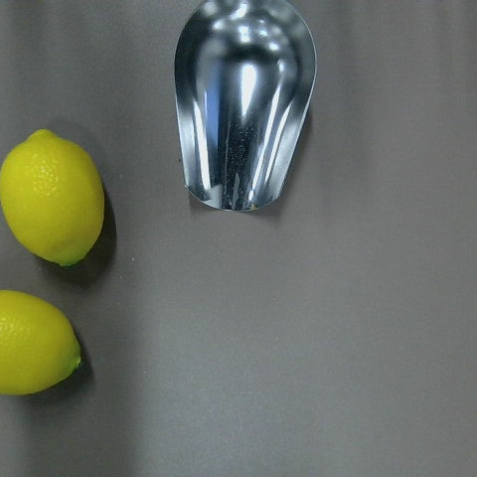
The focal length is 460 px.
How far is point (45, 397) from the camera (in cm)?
35.9
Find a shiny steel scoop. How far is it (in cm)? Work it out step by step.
Location: (244, 54)
Edge pixels: (177, 105), (307, 105)
Span in the image = 307 - 177 = 130 px
Real span: about 9.3 cm
Distance = focal length * real span / span in the image = 460 * 9.3 / 130 = 32.9 cm
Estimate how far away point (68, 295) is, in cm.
35.7
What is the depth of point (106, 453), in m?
0.362
